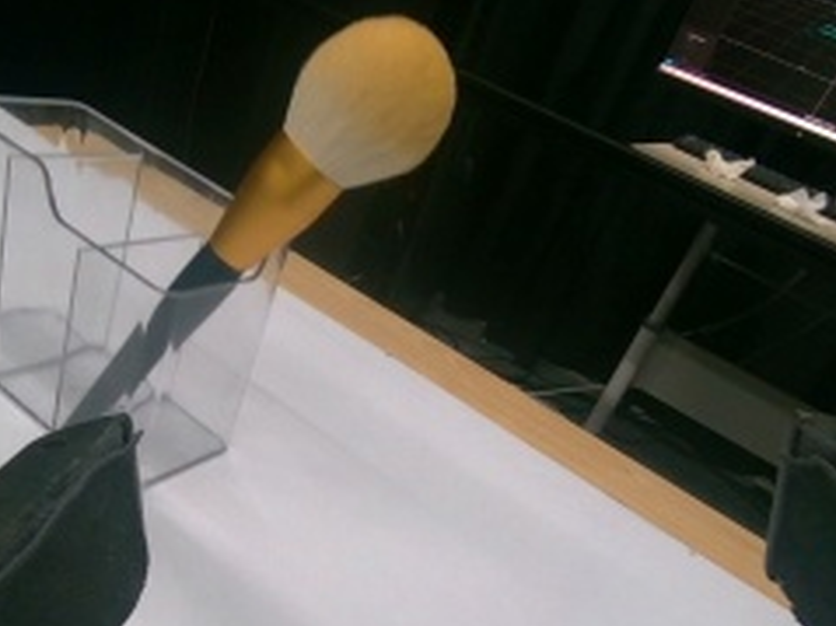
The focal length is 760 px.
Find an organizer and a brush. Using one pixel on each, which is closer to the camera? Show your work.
Organizer: at (57, 309), depth ≈ 27.4 cm
Brush: at (369, 110), depth ≈ 23.0 cm
Comparison: 23.0 < 27.4
Closer: brush
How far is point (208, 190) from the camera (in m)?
0.305
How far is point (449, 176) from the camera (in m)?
1.588
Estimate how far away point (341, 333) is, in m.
0.463
